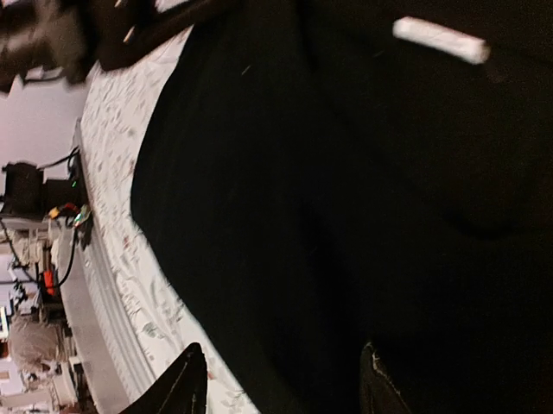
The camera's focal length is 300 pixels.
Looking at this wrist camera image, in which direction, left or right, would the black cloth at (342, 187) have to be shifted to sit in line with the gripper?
left
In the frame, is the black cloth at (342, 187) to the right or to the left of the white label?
left
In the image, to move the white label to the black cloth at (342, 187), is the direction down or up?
down
